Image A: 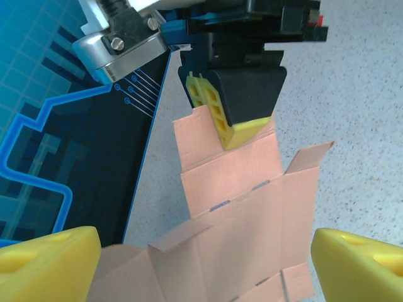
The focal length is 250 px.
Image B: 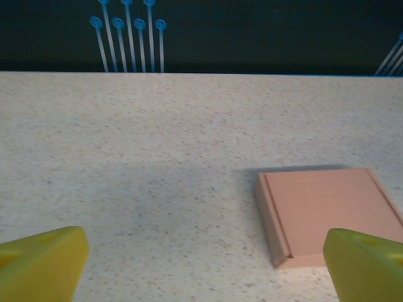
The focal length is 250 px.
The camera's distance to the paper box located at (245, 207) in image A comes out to 22.0 centimetres.
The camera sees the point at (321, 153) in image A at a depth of 21.9 centimetres.
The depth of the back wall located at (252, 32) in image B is 47.1 centimetres.
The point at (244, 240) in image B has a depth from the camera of 28.8 centimetres.
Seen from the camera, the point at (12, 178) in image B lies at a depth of 31.1 centimetres.
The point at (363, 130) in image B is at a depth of 43.2 centimetres.
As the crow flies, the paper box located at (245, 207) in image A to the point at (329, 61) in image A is 38.4 centimetres.
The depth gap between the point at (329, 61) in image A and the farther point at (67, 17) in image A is 8.3 centimetres.
